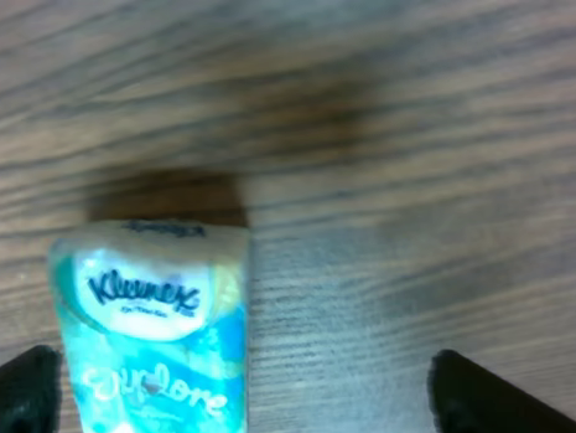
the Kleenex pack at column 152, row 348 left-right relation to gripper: left
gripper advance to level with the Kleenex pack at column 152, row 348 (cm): 1.2
